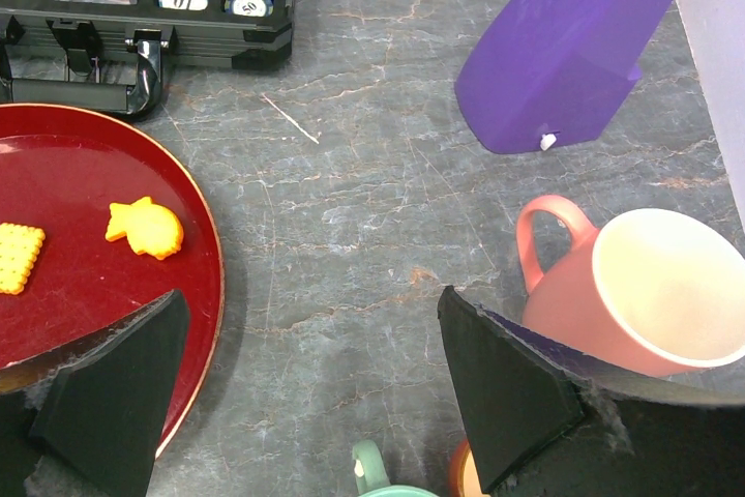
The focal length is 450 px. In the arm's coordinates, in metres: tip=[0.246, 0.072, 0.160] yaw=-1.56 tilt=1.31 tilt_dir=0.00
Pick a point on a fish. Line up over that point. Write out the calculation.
Fish: at (144, 222)
Where the gripper would land: (303, 373)
Gap right in the image ≈ -0.109 m
Gap up in the image ≈ 0.095 m
Image right, in the arm's axes = (cos(yaw), sin(yaw)) = (cos(-1.56), sin(-1.56)) = (0.011, -1.000)
Image up, in the arm's axes = (-sin(yaw), cos(yaw)) = (1.000, 0.011)
Move = gap right × image right + gap up × image up = -0.109 × (0.011, -1.000) + 0.095 × (1.000, 0.011) = (0.094, 0.110) m
New position = tip + move = (0.246, 0.072) + (0.094, 0.110) = (0.340, 0.182) m
Length of the move = √(0.094² + 0.110²) = 0.145 m
Lined up to begin with (within 0.02 m)? 0.145 ≥ 0.02, so no
